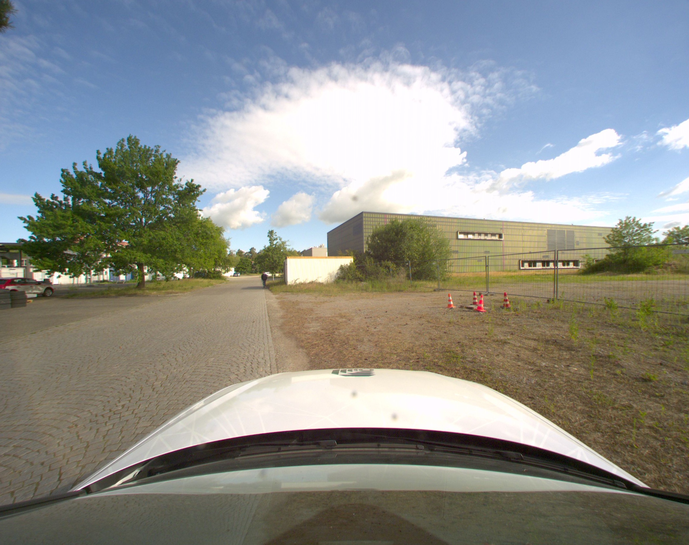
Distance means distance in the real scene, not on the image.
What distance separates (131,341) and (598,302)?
14119mm

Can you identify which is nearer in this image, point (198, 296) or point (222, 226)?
point (198, 296)

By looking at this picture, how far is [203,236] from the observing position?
21.6m

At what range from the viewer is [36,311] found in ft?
36.9

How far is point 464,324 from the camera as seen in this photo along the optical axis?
21.8ft

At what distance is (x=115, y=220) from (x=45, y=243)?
12.5 feet

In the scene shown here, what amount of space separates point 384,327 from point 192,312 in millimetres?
8133

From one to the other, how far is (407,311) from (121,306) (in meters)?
14.1

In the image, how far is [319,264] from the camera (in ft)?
76.7

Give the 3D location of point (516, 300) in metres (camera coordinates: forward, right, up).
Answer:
(10.39, 6.74, -1.15)

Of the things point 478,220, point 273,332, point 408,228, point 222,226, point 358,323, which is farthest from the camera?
point 478,220

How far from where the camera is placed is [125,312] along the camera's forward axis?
1111 centimetres

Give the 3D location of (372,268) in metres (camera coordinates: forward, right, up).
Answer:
(23.64, 2.16, 0.19)

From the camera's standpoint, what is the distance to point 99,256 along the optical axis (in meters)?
17.6

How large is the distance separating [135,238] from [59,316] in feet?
37.9

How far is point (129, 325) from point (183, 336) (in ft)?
10.2

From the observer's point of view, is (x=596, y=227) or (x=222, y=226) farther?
(x=596, y=227)

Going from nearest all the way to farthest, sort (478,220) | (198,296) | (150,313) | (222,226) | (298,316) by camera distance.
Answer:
(298,316), (150,313), (198,296), (222,226), (478,220)

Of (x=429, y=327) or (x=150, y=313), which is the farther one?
(x=150, y=313)

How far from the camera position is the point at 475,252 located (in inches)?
1850

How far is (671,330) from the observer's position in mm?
5419

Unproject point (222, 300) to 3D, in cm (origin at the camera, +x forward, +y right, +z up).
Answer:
(1457, -716, -164)

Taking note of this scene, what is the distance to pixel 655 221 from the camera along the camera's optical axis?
3412 cm
